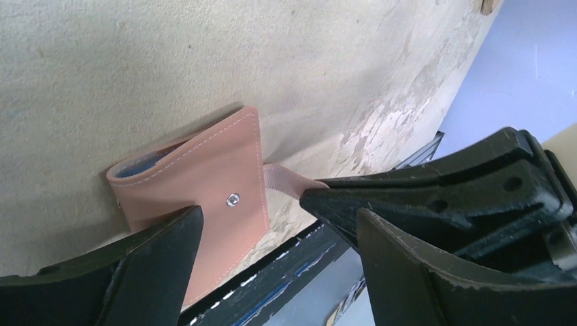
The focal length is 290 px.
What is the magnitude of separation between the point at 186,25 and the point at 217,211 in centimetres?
9.3

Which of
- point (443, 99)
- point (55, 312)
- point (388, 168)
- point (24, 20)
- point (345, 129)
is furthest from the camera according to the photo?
point (443, 99)

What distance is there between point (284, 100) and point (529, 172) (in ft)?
0.421

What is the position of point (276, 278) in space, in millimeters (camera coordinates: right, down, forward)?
(-18, 121, 311)

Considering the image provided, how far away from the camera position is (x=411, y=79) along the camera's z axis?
0.340 m

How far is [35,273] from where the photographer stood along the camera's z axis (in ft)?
0.372

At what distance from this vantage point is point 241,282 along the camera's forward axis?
259mm

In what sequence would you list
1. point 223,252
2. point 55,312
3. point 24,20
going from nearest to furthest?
point 55,312, point 24,20, point 223,252

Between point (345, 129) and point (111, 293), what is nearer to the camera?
point (111, 293)

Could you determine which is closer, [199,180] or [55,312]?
[55,312]

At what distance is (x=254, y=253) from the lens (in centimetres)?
25.4

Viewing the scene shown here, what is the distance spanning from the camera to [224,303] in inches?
9.76

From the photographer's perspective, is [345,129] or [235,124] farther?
[345,129]

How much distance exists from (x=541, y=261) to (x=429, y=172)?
0.063m

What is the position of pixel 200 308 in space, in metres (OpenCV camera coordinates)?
(-0.072, 0.112, 0.227)

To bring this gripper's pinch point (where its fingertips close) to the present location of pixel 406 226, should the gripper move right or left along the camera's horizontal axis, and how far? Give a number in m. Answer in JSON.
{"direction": "right", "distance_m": 0.070}

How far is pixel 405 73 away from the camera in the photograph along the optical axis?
1.044 feet

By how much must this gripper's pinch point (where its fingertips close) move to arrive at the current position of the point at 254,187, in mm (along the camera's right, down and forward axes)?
(-16, -11, 30)

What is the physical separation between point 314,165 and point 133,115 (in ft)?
0.547

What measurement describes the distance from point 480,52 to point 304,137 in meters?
0.554

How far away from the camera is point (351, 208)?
0.174 meters

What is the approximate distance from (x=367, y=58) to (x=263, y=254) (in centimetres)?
19.2

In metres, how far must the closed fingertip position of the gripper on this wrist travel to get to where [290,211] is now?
0.120

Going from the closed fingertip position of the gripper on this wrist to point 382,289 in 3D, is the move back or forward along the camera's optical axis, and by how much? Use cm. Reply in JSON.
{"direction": "back", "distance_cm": 4.1}

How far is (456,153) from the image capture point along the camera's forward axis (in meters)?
0.164

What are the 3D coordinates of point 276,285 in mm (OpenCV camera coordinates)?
(-18, 131, 318)

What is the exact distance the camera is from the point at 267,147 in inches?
7.50
